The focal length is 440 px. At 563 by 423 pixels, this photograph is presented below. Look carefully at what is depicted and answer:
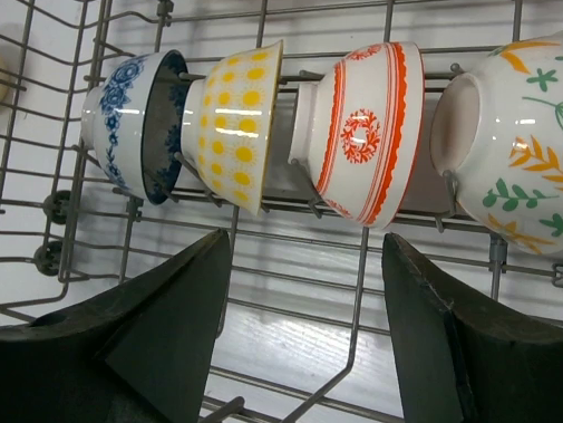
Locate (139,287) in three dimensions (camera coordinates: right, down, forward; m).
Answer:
(-0.031, 0.016, 0.100)

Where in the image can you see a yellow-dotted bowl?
(238, 124)

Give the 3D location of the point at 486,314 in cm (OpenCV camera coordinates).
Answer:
(3.7, 1.9, 7.8)

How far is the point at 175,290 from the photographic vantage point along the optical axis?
10.1 centimetres

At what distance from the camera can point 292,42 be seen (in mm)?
337

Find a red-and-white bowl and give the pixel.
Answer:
(366, 136)

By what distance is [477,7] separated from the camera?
0.276m

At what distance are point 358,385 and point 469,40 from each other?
0.784 ft

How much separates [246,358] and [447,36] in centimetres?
27.5

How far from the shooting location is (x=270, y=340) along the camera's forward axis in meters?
0.337

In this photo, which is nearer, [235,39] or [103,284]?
[235,39]

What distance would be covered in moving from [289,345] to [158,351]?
0.821ft

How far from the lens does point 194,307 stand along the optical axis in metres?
0.113

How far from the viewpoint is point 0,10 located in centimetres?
55.1

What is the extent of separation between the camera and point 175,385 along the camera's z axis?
10.1 cm

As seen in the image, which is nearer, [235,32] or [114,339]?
[114,339]

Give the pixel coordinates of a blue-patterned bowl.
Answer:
(133, 124)

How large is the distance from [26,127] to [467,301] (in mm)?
513

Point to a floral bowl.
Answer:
(555, 136)

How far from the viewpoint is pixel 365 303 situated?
0.293 meters
